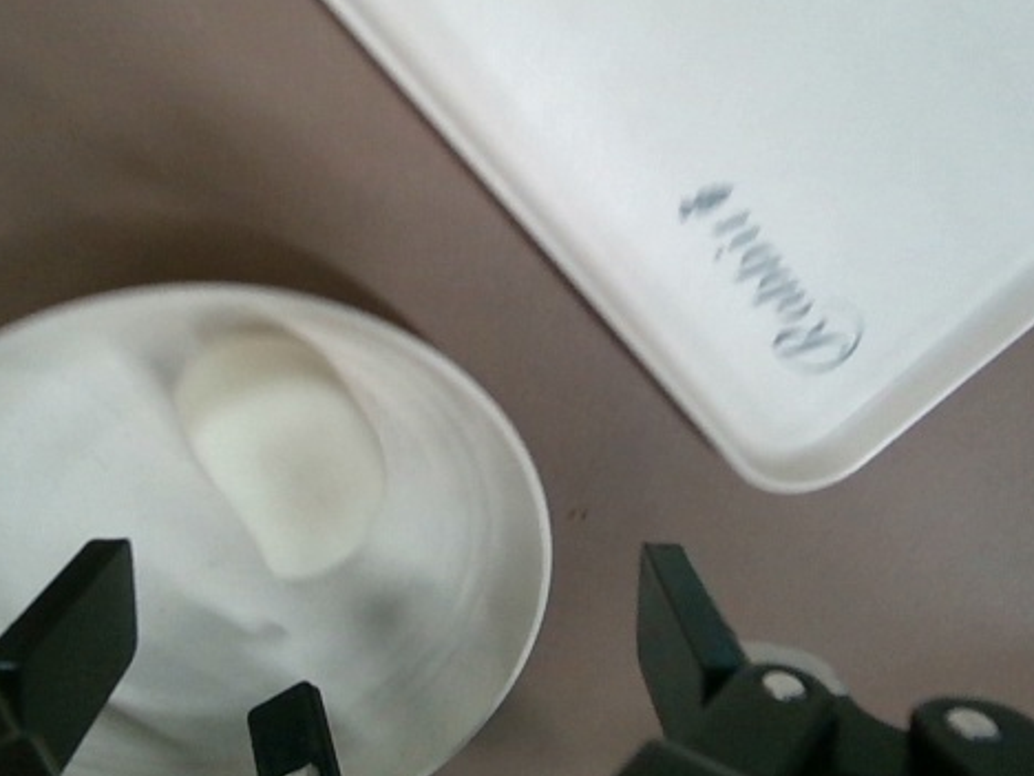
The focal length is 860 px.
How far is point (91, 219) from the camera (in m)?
0.22
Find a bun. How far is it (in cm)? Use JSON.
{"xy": [279, 449], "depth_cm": 23.6}
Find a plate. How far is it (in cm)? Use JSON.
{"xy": [456, 483], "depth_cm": 26.2}
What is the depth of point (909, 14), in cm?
24.4
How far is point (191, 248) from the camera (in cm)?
22.5
